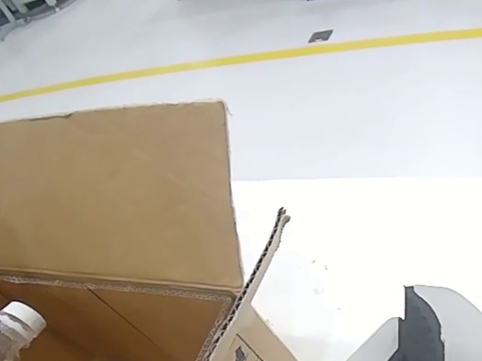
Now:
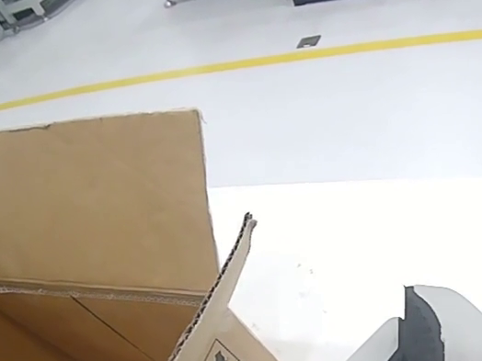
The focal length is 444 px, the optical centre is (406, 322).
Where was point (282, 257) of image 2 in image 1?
[297, 253]
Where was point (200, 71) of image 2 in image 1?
[212, 64]
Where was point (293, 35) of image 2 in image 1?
[305, 29]
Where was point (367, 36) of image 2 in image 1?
[379, 31]
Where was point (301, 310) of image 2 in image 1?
[315, 306]
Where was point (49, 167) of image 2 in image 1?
[69, 157]
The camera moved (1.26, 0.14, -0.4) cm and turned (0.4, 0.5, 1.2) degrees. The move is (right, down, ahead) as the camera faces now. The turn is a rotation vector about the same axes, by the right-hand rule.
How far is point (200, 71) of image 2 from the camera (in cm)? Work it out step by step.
In image 1: (212, 64)
Lens distortion: too large to triangulate
Depth by eye ~ 232.5 cm
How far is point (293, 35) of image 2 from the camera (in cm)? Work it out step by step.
In image 1: (305, 29)
Lens distortion: too large to triangulate
Depth by eye ~ 233.4 cm
